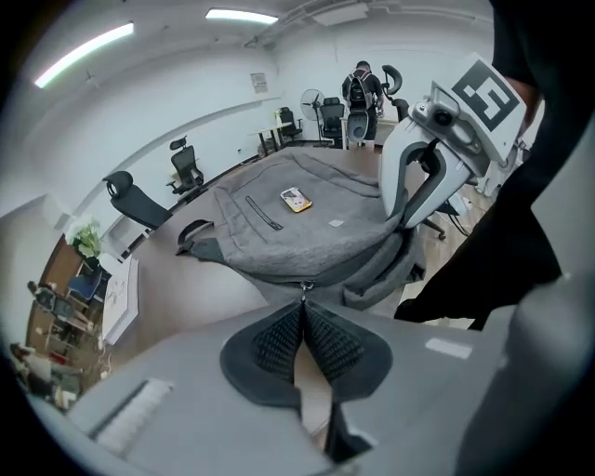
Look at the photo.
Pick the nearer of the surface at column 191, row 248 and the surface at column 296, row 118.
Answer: surface at column 191, row 248
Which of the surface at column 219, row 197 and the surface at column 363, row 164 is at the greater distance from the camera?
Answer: surface at column 363, row 164
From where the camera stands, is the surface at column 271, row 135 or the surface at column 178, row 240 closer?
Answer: surface at column 178, row 240
